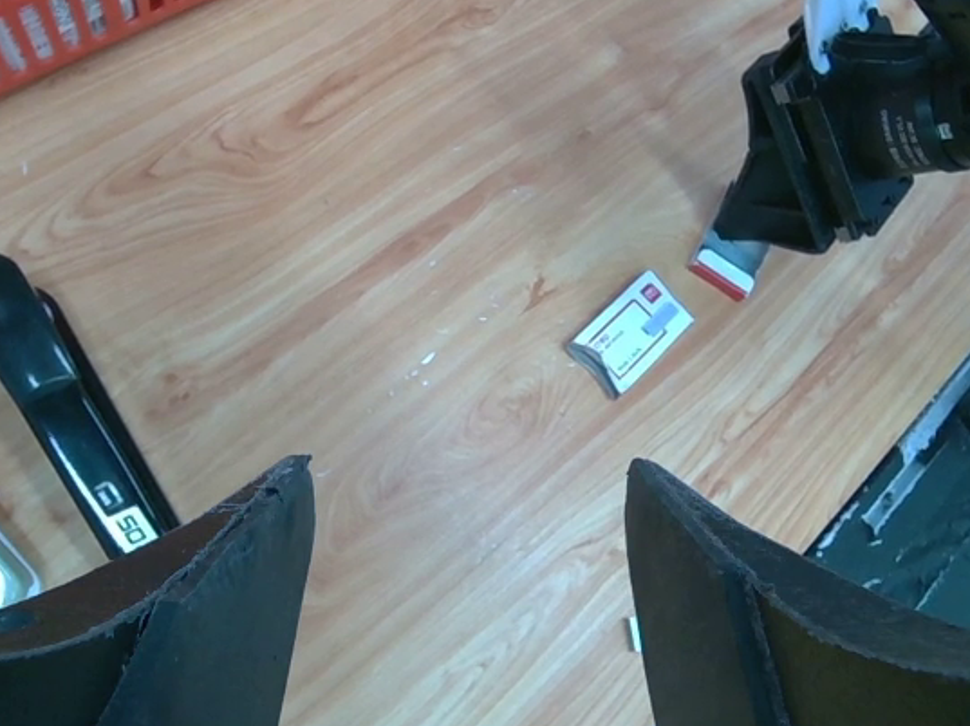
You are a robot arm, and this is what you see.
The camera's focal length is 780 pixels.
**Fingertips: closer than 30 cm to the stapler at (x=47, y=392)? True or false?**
true

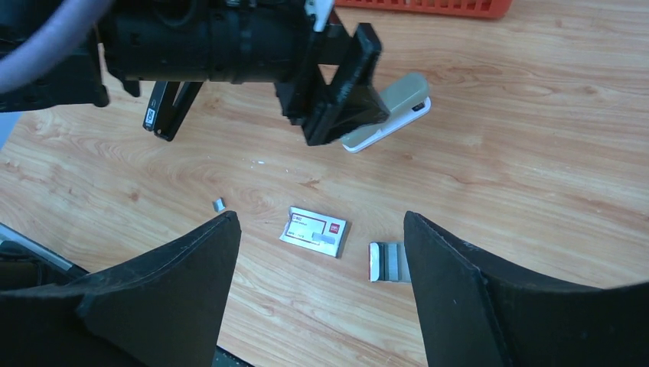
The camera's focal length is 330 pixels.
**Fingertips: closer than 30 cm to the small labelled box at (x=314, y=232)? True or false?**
true

